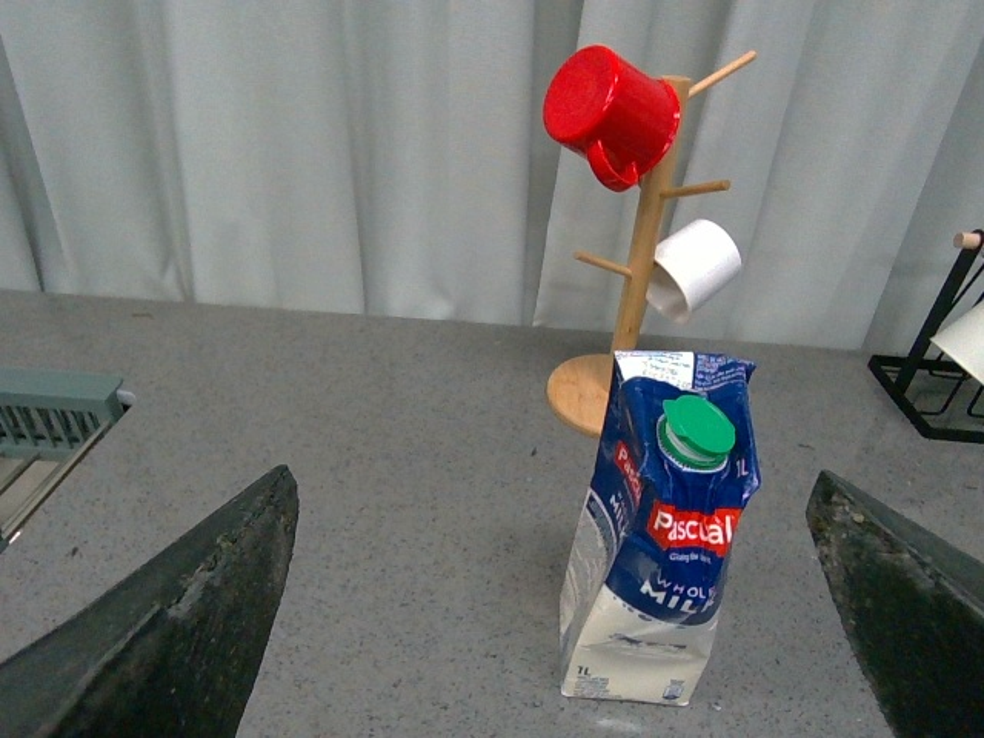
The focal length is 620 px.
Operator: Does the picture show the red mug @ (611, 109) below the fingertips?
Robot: No.
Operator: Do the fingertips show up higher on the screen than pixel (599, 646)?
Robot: Yes.
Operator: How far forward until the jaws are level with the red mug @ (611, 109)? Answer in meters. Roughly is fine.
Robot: 0.35
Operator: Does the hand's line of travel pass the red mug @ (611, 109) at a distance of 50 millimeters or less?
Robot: No.
